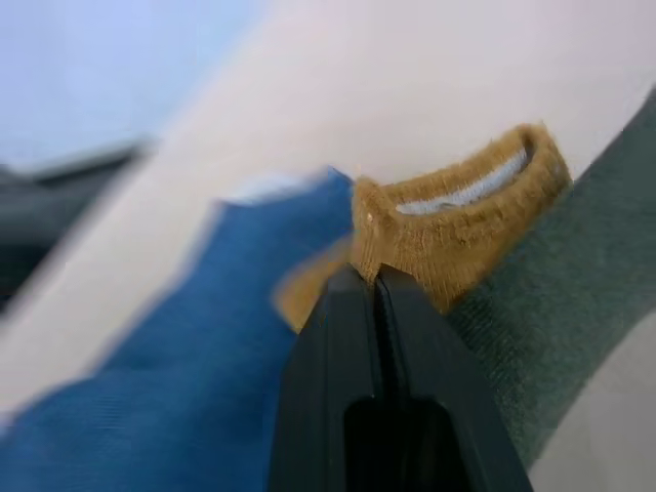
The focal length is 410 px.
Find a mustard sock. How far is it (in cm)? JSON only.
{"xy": [461, 241], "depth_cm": 11.2}
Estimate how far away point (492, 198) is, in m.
0.119
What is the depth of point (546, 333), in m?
0.100
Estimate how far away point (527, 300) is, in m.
0.106
